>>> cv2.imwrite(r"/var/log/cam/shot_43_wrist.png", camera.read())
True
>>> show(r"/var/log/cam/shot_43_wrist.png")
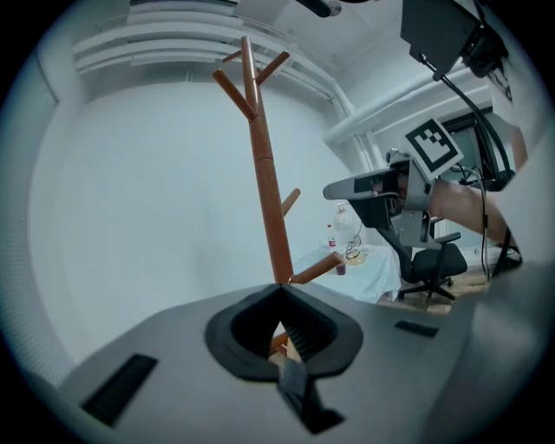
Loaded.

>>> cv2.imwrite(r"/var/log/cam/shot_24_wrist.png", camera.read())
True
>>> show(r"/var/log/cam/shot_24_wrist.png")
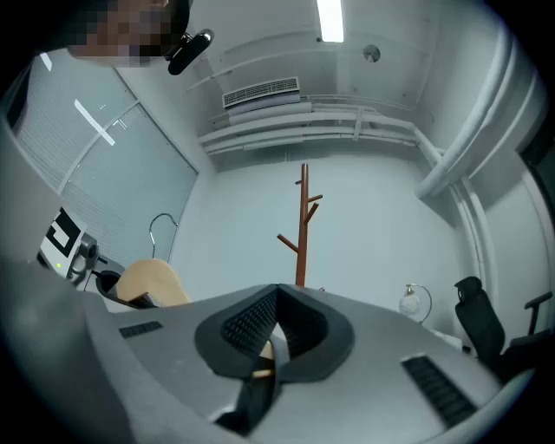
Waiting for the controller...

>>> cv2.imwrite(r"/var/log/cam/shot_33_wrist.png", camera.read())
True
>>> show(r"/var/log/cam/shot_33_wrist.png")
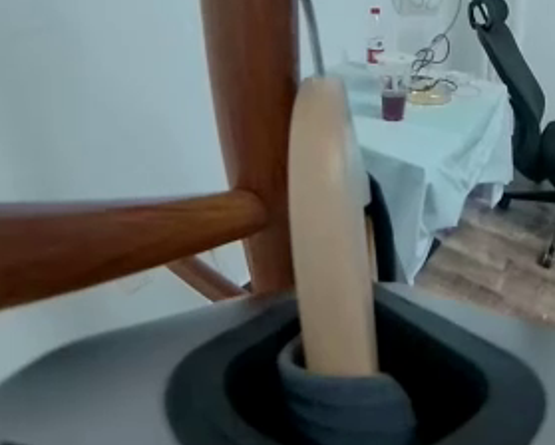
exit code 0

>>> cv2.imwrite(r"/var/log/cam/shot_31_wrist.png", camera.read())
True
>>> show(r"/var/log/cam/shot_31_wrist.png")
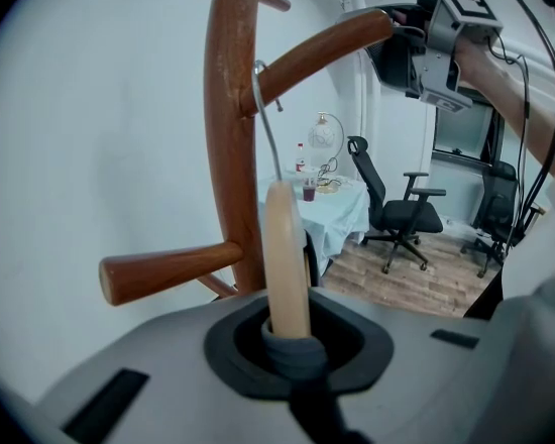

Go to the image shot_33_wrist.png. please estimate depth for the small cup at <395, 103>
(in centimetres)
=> ~58.5 centimetres
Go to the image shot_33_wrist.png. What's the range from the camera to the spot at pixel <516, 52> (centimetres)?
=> ~79.2 centimetres
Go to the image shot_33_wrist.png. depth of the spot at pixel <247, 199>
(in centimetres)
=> ~11.4 centimetres
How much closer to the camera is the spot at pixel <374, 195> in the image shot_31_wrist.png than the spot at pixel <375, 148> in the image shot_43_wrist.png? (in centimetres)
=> 26.9 centimetres
